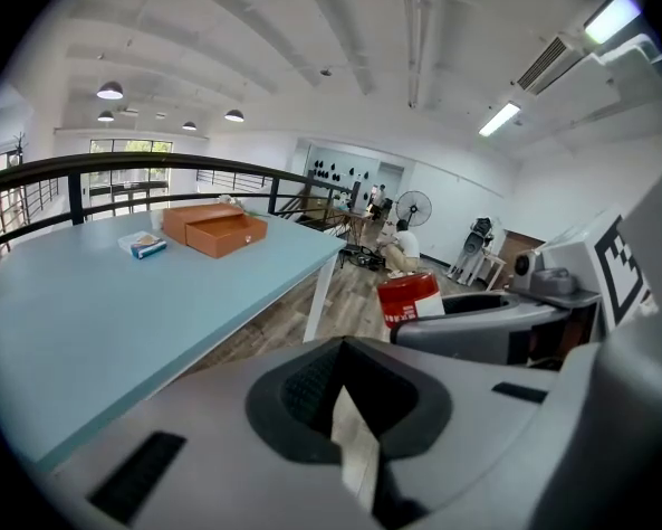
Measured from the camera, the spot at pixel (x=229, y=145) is 449.2 centimetres away.
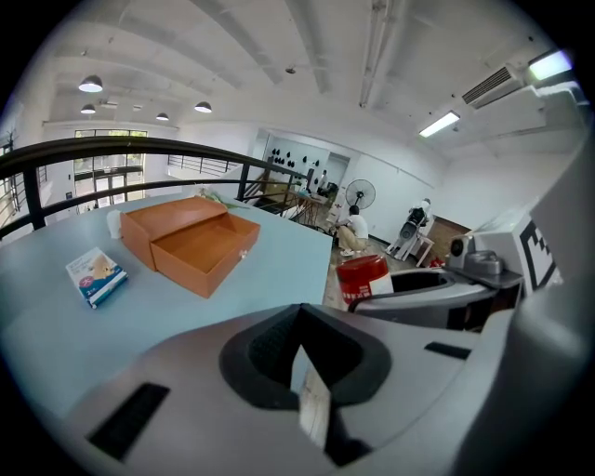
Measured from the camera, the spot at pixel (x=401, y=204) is 343.4 centimetres away.
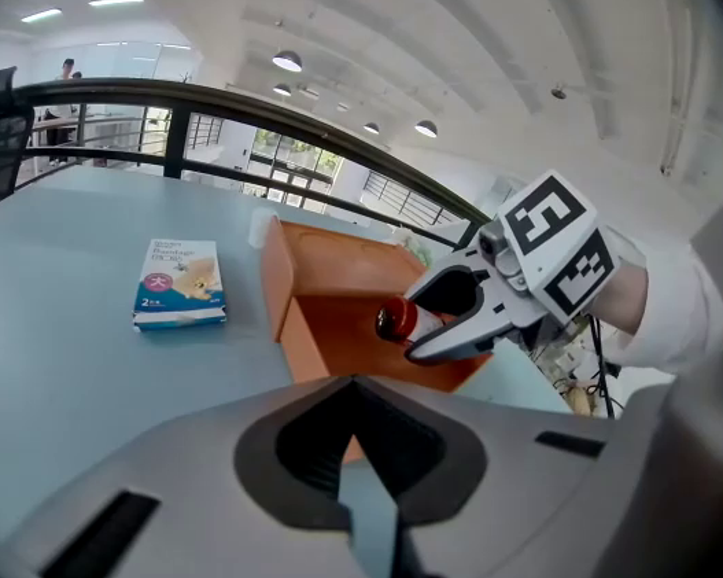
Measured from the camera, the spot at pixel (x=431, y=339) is 17.9 centimetres away.
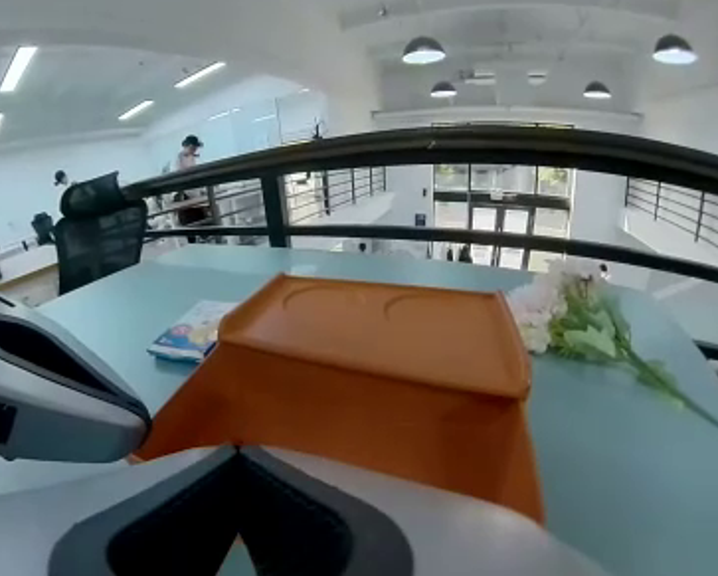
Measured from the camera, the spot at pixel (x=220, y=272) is 58.2 centimetres away.
